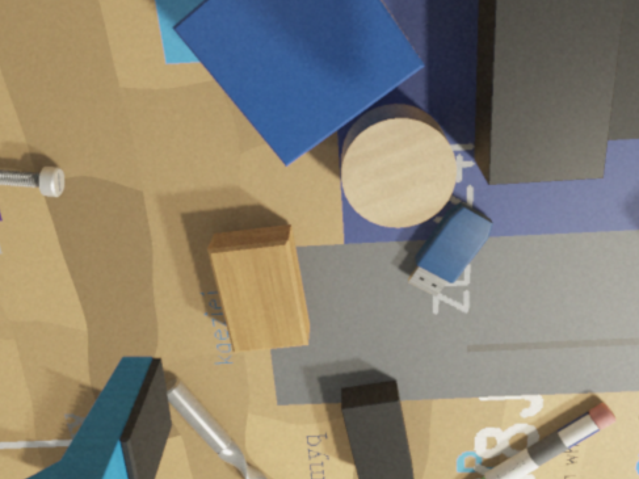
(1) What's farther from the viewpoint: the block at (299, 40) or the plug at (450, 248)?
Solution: the plug
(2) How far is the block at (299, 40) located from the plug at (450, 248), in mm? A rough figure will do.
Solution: 112 millimeters
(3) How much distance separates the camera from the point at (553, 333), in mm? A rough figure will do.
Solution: 279 millimeters
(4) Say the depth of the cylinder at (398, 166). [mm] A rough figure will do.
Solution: 226 millimeters
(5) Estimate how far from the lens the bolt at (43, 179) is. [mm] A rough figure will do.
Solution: 245 millimeters
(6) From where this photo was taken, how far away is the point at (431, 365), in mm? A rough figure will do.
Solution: 289 millimeters
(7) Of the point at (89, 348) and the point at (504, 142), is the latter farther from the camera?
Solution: no
